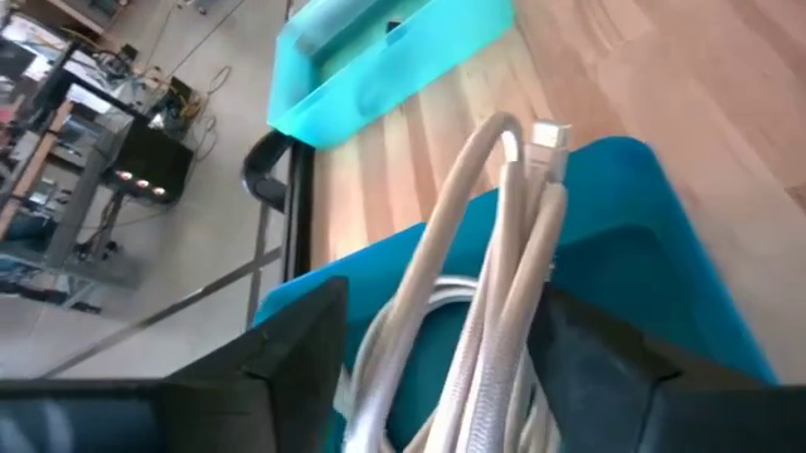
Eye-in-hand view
**Question:** Which vertical edge of the picture, left or right, is nearest to the blue bin seen at x=634, y=266?
**Answer:** right

**Question:** Measuring x from the photo's centre, increasing to the left, is the blue bin seen at x=634, y=266's horizontal error negative or positive?
**Answer:** negative

